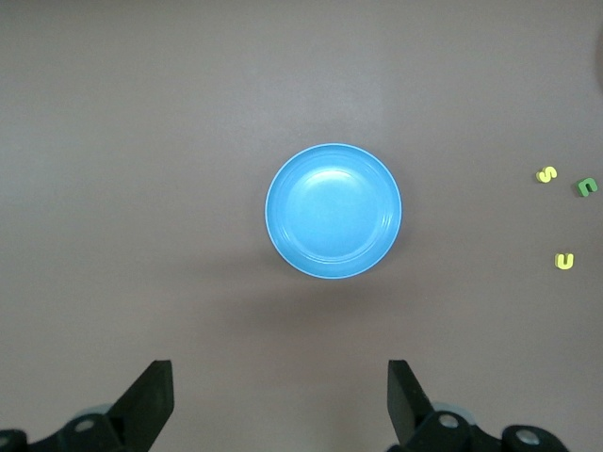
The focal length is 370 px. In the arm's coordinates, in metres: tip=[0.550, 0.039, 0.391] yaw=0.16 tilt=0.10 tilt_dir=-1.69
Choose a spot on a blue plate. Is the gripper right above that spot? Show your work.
Blue plate: pixel (334, 201)
Spot straight below the gripper: (304, 224)
Offset right in the picture: about 0.045 m
Offset up in the picture: about 0.032 m
Picture right, in the arm's axes = (cos(yaw), sin(yaw)) = (cos(0.16), sin(0.16)) = (0.987, 0.159)
Picture up, in the arm's axes = (-sin(yaw), cos(yaw)) = (-0.159, 0.987)
Move = offset right * picture right + offset up * picture up = 0.045 * (0.987, 0.159) + 0.032 * (-0.159, 0.987) = (0.039, 0.039) m
Target = tip + move = (0.550, 0.039) + (0.039, 0.039) = (0.589, 0.078) m
Distance to move = sqrt(0.039^2 + 0.039^2) = 0.055 m
Lined up (within 0.02 m)? 0.055 >= 0.02, so no
